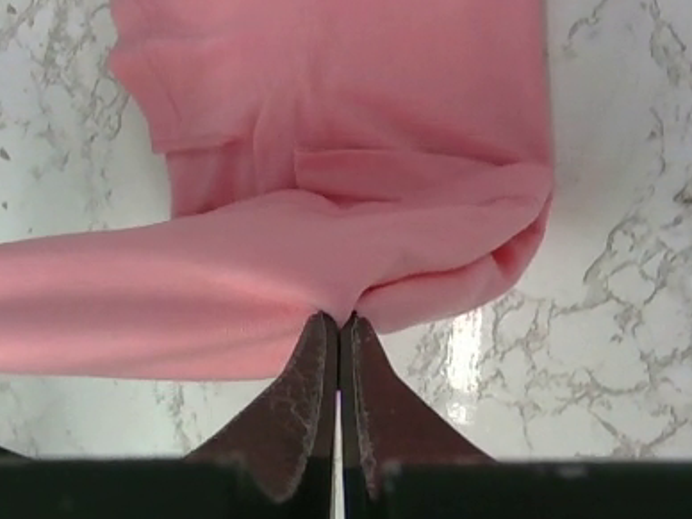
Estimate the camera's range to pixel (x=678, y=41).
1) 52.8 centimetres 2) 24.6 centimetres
2
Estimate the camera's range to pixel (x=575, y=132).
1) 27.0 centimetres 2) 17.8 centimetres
1
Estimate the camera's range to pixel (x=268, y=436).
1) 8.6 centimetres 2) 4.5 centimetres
1
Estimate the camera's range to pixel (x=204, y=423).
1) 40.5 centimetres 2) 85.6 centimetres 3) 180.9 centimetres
1
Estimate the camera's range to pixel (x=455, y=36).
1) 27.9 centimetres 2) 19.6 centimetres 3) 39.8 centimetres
1
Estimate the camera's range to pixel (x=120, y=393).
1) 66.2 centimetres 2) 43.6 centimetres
2
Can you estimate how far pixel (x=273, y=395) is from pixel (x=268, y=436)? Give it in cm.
1.5 centimetres
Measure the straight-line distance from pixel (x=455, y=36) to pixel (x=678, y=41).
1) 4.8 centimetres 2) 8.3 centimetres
2
